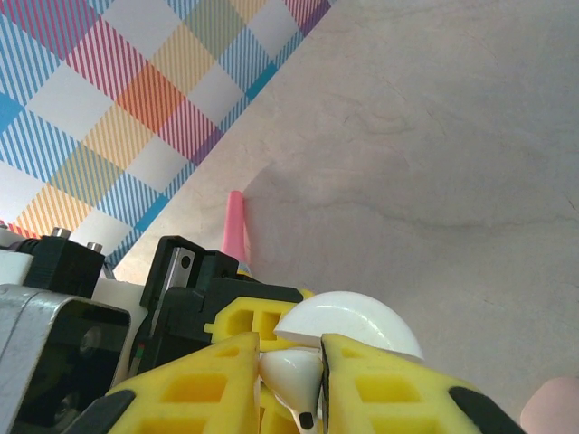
Between point column 412, row 375 and point column 499, row 134, the nearer to the camera turns out to be point column 412, row 375.
Between point column 518, row 248 and point column 460, row 166, the nearer to the camera turns out to be point column 518, row 248.
Between point column 64, row 66 and point column 319, row 411, the nearer to the camera turns out to be point column 319, row 411.
Point column 256, row 350 appears at a camera distance of 80 millimetres.
